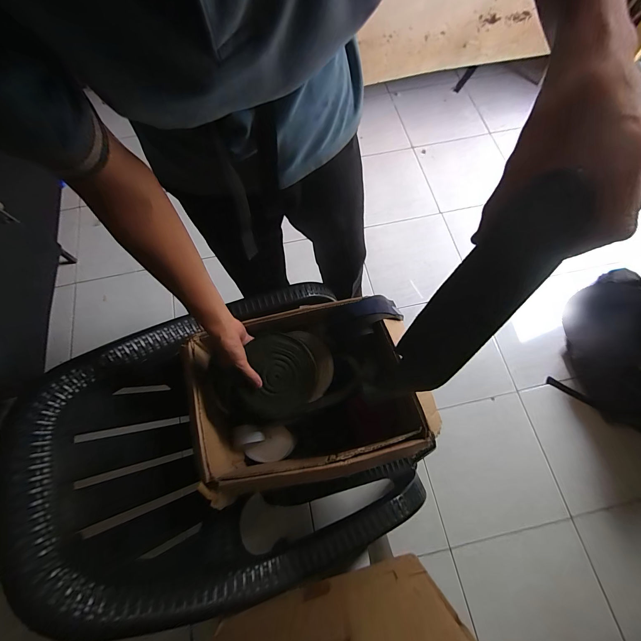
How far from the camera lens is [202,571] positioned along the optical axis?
49.9cm

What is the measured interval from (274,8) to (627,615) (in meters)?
1.538

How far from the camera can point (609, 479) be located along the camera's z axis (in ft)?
3.376

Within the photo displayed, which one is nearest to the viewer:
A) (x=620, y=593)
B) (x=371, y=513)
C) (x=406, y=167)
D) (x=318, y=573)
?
(x=318, y=573)

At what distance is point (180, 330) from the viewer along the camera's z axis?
0.672m

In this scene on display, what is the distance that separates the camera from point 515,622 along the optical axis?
920 mm

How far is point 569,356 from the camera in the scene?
1150 mm

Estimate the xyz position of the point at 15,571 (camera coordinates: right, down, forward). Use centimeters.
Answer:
(-37.6, 30.9, 37.6)

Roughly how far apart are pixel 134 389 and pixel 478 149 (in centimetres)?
172.5

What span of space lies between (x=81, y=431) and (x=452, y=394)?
1087mm

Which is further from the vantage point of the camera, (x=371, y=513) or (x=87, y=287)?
(x=87, y=287)

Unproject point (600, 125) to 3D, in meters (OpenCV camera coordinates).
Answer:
(0.158, -0.110, 0.176)

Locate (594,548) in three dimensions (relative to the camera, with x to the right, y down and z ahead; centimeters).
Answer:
(83.2, 69.2, 94.6)

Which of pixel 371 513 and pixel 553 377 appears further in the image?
pixel 553 377

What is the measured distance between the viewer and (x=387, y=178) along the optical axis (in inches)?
59.82

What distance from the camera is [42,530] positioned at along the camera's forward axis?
16.05 inches

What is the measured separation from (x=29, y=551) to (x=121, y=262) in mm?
1329

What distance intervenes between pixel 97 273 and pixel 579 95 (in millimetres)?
1657

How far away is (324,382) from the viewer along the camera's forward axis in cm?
63.9

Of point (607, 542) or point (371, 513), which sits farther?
point (607, 542)

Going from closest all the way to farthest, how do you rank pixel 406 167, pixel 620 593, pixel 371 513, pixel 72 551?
1. pixel 72 551
2. pixel 371 513
3. pixel 620 593
4. pixel 406 167

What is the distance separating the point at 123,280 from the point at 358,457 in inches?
55.74

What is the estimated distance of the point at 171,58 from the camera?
20.3 cm
